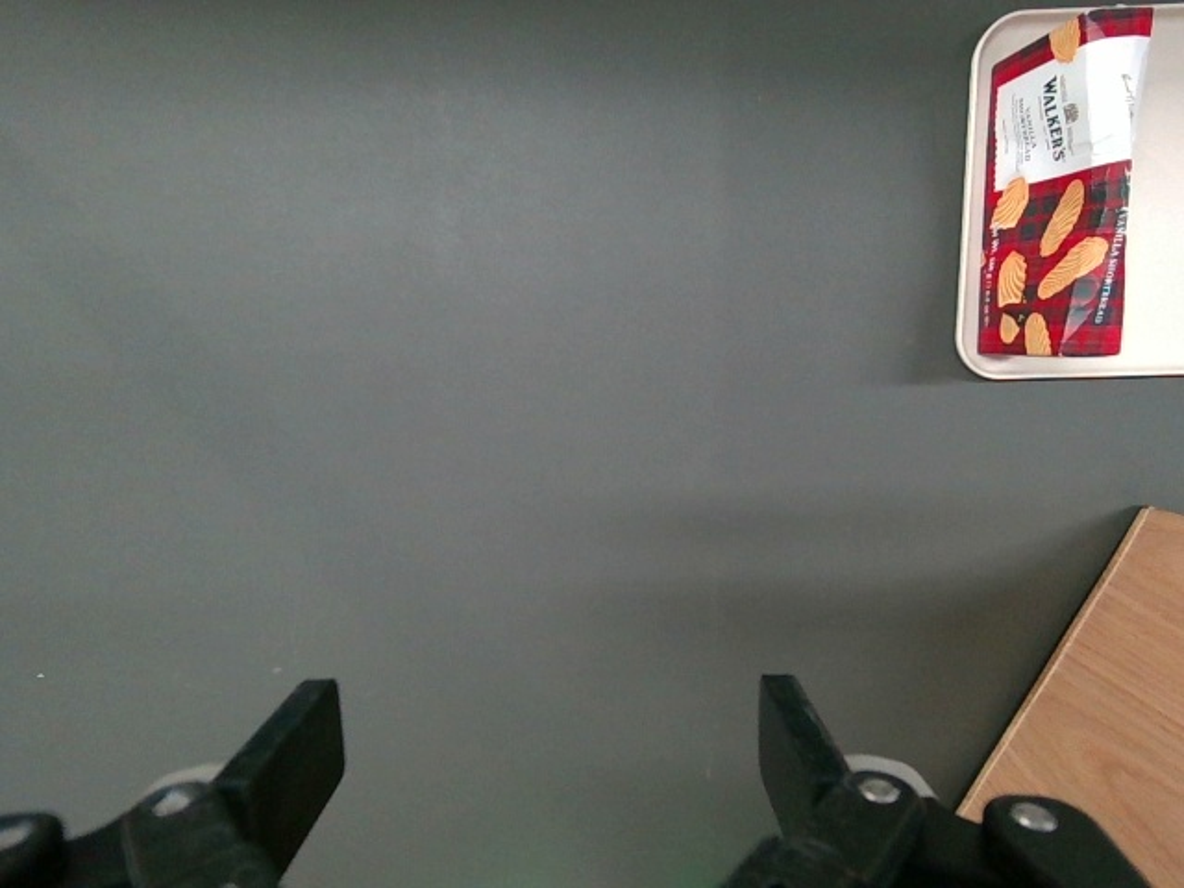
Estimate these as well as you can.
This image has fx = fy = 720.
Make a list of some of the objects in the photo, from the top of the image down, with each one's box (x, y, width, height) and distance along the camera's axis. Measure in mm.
- red plaid cookie package: [979, 7, 174, 350], 479 mm
- brown wooden board: [960, 509, 224, 377], 529 mm

